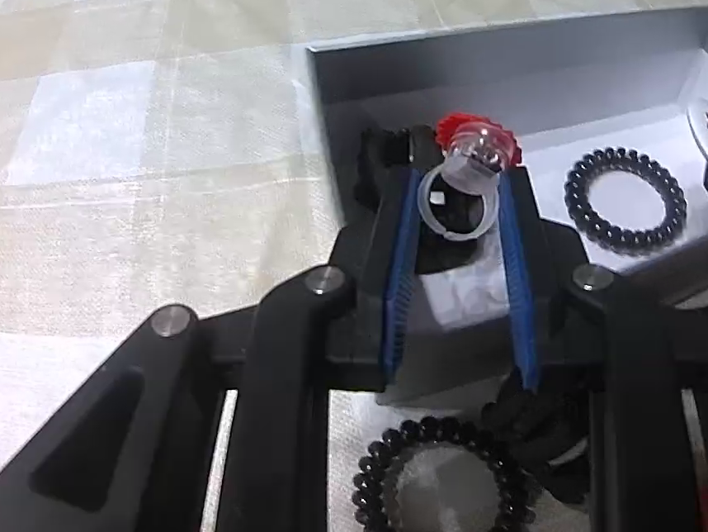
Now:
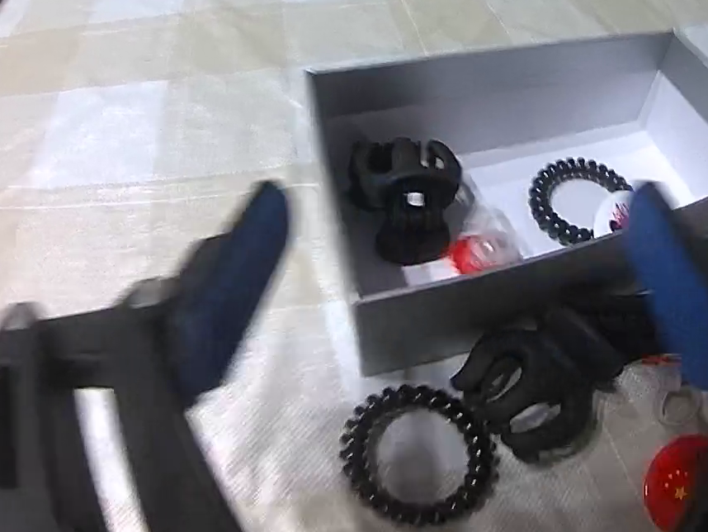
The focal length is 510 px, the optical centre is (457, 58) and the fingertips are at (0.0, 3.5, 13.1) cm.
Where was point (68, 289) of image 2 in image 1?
[48, 300]
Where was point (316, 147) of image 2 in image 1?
[321, 135]
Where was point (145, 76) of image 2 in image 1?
[133, 56]
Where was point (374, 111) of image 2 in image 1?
[386, 95]
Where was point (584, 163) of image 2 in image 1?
[624, 153]
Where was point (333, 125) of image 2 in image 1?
[340, 111]
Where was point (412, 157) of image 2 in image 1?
[431, 148]
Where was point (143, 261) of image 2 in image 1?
[128, 268]
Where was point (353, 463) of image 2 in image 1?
[368, 506]
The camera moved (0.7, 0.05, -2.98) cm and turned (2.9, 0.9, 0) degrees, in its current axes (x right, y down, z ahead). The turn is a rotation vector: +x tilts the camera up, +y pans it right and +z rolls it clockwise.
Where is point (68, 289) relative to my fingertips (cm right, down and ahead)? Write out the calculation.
In image 1: (48, 300)
Lens distortion: too large to triangulate
Depth by eye ≈ 15.0 cm
Right of the camera ≈ -16.3 cm
Down from the camera ≈ 9.7 cm
From the fingertips = (right, down, depth) − fingertips = (-16.3, 9.7, 15.0) − (0.0, 3.5, 13.1) = (-16.3, 6.2, 1.9) cm
Is that point where the fingertips would close? no
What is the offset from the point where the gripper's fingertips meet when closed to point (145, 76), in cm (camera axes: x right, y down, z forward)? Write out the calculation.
In image 1: (133, 56)
Lens distortion: noticeable, but triangulation still works here
With the camera's turn undone = (133, 56) rotated by (-2.9, -0.9, 0) degrees = (121, 82)
Shift in x = 121 − 145 = -24 px
Pixels from centre = 121 − 457 = -336 px
Depth = (focal length × move right − pixels from centre × move ahead) / shift = (510 × 0.7 − (-336) × (-2.98)) / (-24) = (357 − 1001.28) / (-24) = -644.28 / (-24) = 26.8 cm
Right of the camera ≈ -19.0 cm
Down from the camera ≈ 1.1 cm
From the fingertips = (right, down, depth) − fingertips = (-19.0, 1.1, 26.8) − (0.0, 3.5, 13.1) = (-19.0, -2.4, 13.7) cm
Is that point where the fingertips would close? no
